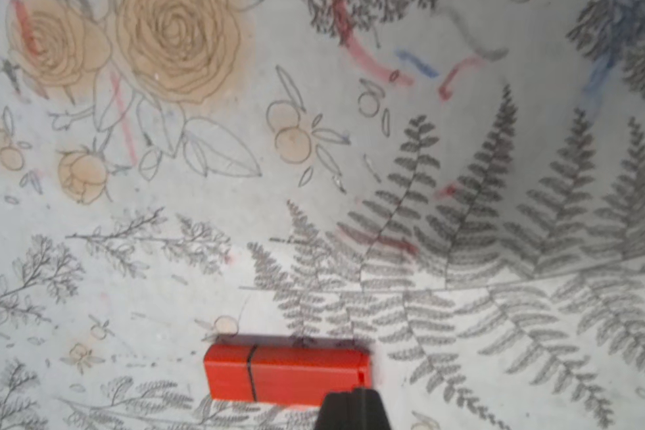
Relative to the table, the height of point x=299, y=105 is 0.000 metres.
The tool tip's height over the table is 0.043 metres.
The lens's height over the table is 0.116 metres.
